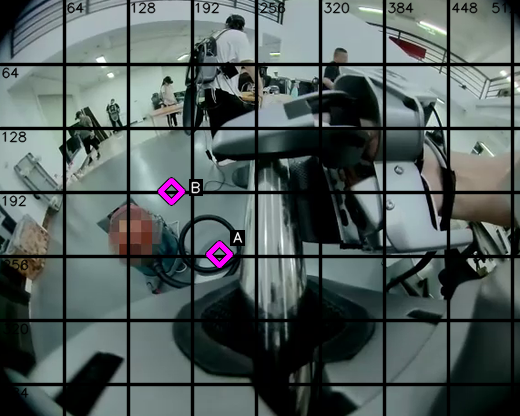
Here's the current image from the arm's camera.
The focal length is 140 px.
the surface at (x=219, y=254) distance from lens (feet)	3.0
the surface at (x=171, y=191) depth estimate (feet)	4.4
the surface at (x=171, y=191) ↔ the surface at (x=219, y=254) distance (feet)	3.0
